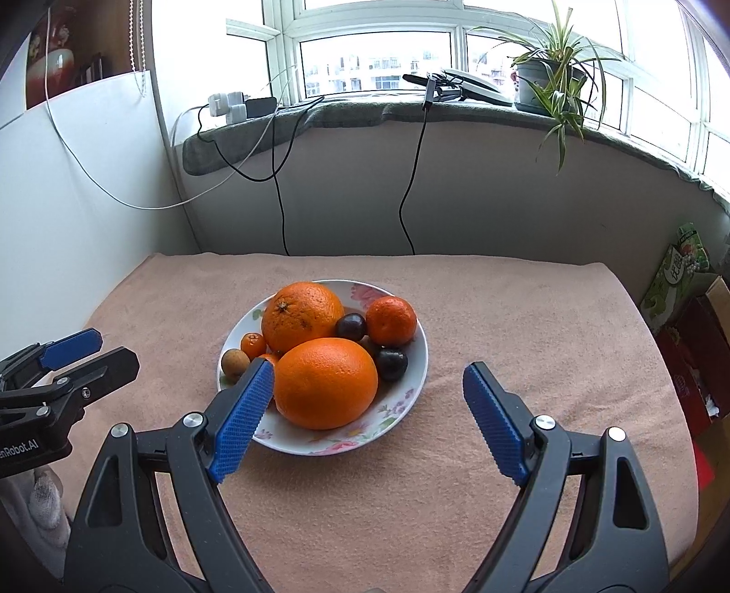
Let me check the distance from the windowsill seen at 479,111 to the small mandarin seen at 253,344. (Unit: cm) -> Roughly 44.0 cm.
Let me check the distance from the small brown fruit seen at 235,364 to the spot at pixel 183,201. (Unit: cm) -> Roughly 52.4 cm.
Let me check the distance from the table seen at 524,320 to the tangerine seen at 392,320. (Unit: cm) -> Roughly 15.9 cm.
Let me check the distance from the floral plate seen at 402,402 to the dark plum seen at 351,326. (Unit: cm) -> Roughly 7.0 cm.
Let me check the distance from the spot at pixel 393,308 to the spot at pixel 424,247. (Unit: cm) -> Roughly 32.1 cm.
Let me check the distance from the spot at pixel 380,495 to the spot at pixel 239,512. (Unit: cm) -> Roughly 10.5 cm.
